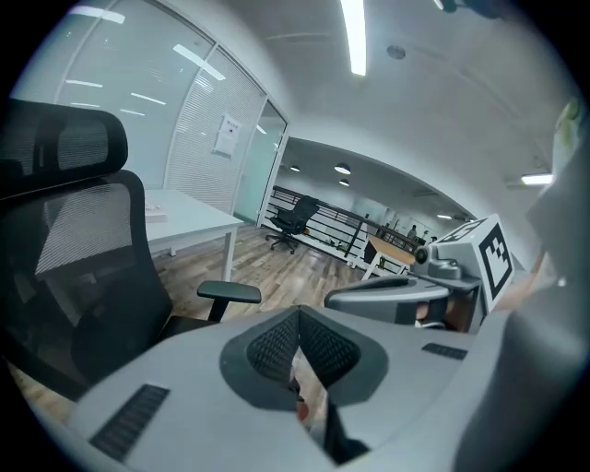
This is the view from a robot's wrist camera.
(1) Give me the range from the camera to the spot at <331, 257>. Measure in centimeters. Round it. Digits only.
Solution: 275
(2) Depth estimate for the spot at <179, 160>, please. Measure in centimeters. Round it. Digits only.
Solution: 104
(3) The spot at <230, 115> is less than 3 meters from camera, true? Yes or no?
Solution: yes
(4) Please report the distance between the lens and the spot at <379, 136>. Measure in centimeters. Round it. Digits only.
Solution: 206
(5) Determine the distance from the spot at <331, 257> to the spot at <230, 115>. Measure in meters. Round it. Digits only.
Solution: 2.85
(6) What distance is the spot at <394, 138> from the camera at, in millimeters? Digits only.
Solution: 1974
